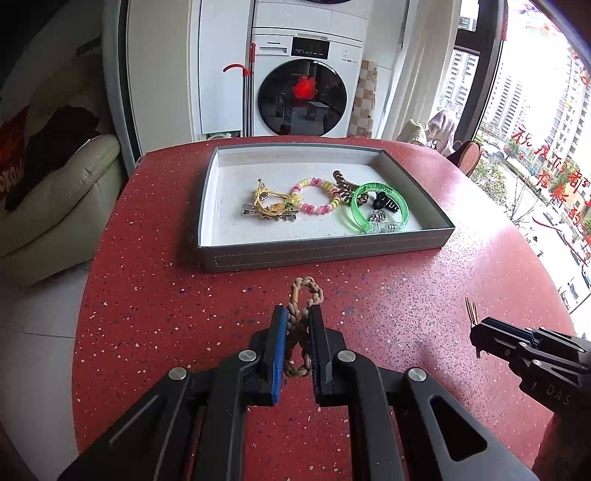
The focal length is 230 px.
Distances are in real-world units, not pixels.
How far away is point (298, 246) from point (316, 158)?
22.2 cm

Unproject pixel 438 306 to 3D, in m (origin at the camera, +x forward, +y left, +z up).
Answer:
(0.202, -0.147, -0.056)

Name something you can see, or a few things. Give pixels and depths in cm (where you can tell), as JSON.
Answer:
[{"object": "braided tan cord bracelet", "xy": [301, 322]}, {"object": "brown coil tie", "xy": [343, 181]}, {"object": "pink-and-yellow coil bracelet", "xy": [317, 195]}, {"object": "green bangle", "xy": [378, 207]}, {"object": "grey tray", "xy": [325, 252], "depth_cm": 21.3}, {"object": "cream sofa", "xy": [48, 207]}]

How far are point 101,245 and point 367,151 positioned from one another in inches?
17.27

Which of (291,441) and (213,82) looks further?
(213,82)

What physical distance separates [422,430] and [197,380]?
0.253ft

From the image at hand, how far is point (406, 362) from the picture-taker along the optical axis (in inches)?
6.45

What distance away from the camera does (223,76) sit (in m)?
0.85

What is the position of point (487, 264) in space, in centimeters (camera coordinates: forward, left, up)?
(25.3, -28.2, -1.7)

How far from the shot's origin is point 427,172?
41.7cm

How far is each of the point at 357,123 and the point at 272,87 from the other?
1.942ft

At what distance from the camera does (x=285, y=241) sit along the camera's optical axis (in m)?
0.19

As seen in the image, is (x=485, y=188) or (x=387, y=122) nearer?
(x=387, y=122)

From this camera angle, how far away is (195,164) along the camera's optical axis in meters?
0.34

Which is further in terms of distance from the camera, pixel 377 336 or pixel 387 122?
pixel 387 122

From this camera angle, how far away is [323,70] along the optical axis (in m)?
0.92

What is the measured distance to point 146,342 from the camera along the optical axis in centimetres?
15.3

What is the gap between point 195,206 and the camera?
0.27m
